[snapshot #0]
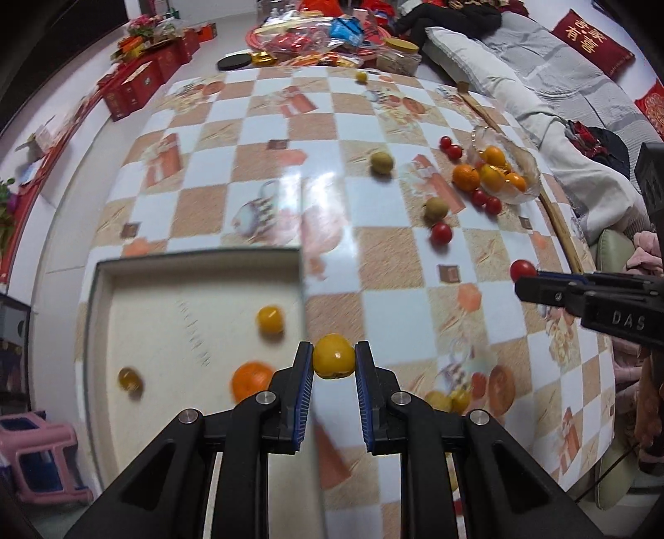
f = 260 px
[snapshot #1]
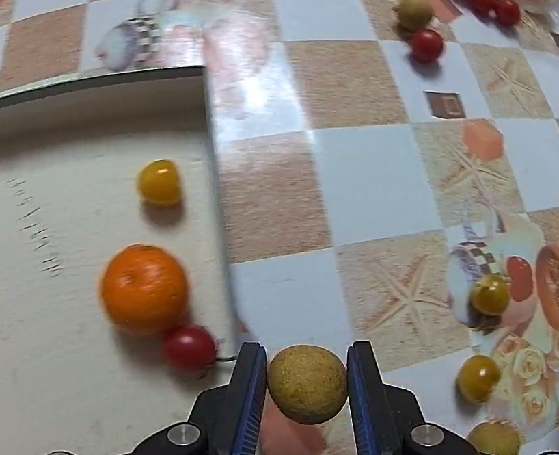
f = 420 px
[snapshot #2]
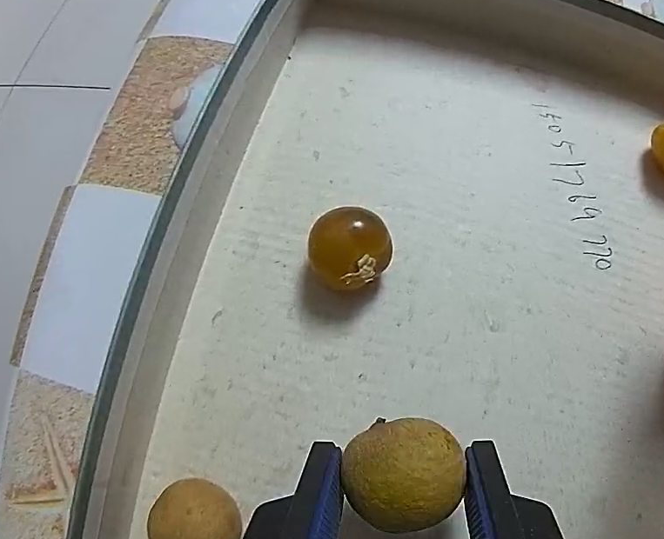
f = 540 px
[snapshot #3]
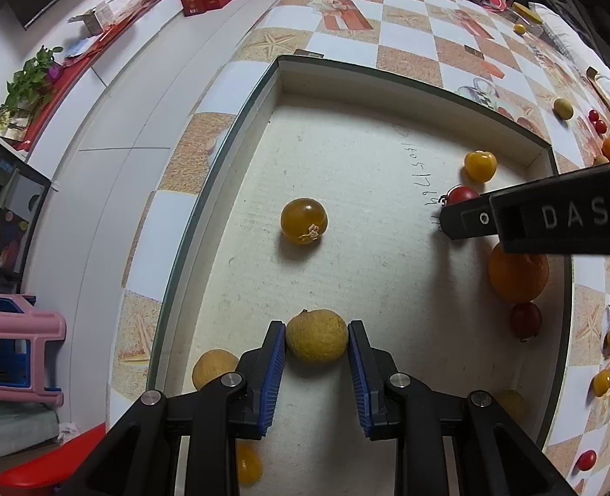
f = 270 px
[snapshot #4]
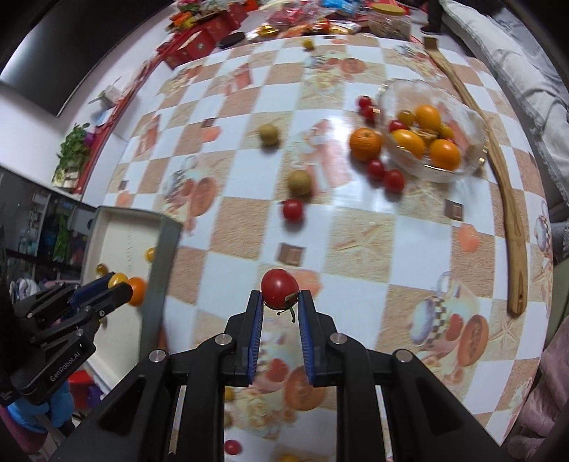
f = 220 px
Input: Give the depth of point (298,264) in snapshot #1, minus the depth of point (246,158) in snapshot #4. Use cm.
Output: -4.8
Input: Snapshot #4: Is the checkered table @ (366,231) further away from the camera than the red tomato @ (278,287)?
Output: Yes
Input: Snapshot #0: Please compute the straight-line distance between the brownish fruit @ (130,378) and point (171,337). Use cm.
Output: 5.7
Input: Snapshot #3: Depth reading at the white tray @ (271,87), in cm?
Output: 15.4
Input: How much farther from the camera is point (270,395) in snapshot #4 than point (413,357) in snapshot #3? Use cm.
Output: 6.0
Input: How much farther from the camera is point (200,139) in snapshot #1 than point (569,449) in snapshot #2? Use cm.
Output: 7.9
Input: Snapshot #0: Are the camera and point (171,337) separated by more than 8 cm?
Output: Yes
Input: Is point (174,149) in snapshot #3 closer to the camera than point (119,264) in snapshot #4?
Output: Yes
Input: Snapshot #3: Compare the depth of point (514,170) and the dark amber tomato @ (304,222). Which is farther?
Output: point (514,170)
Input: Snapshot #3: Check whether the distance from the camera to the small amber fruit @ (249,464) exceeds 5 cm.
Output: Yes
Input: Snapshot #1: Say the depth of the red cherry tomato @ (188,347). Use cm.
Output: 16.8
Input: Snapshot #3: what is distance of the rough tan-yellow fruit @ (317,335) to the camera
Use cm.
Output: 10.4
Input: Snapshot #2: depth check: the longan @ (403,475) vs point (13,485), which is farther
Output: point (13,485)
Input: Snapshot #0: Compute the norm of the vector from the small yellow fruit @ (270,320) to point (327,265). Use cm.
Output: 7.5
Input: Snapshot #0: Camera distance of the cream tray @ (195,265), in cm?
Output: 20.2
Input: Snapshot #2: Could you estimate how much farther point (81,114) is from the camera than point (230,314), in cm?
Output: 72.5
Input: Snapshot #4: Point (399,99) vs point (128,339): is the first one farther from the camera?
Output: No
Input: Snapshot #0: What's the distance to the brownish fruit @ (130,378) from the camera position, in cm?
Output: 15.6
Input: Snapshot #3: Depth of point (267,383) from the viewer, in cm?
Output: 7.8
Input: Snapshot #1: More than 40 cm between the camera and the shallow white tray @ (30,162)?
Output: No
